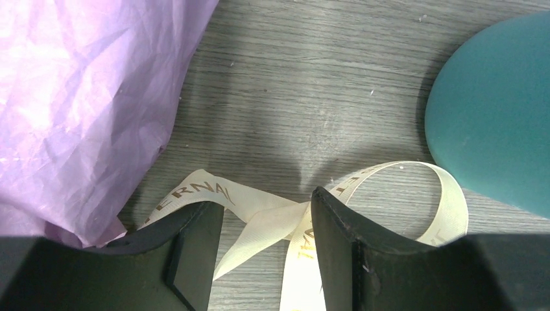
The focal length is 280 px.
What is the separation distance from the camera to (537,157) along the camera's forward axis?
0.11 m

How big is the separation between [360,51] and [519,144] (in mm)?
85

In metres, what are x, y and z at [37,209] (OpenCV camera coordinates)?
(-0.072, 0.016, 0.085)

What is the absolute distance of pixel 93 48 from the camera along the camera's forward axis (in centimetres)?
7.4

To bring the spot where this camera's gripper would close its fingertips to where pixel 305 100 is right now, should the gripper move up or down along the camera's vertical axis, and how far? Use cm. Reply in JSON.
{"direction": "up", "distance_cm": 5.1}

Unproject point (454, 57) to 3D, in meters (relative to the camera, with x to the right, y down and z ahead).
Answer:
(0.097, -0.054, 0.148)

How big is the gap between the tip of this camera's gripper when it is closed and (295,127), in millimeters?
41

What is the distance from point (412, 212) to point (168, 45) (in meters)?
0.17

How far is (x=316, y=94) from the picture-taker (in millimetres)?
157

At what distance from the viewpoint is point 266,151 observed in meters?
0.16

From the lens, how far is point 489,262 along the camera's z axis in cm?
3.3

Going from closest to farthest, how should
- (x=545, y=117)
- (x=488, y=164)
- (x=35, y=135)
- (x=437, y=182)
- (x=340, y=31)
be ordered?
1. (x=35, y=135)
2. (x=545, y=117)
3. (x=488, y=164)
4. (x=340, y=31)
5. (x=437, y=182)

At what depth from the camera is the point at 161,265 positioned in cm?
6.6

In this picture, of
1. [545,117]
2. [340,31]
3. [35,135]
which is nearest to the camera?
[35,135]

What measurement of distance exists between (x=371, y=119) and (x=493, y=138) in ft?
0.19

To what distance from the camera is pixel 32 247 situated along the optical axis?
0.04 meters

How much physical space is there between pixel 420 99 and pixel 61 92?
171 mm

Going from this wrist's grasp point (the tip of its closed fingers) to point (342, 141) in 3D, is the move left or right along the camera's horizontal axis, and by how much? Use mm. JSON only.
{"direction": "right", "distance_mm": 45}

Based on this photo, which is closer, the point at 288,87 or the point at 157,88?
the point at 157,88

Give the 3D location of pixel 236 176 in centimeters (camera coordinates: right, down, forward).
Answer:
(-2.0, 1.0, 16.3)

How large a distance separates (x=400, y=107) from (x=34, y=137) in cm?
16.8

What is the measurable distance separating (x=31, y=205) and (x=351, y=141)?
0.483ft

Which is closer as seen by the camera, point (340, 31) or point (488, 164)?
point (488, 164)

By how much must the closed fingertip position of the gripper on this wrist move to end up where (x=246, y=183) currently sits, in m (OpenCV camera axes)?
(-0.012, -0.004, 0.016)

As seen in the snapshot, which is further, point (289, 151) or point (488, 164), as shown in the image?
point (289, 151)

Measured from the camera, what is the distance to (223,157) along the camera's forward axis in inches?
6.28

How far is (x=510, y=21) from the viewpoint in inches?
5.47
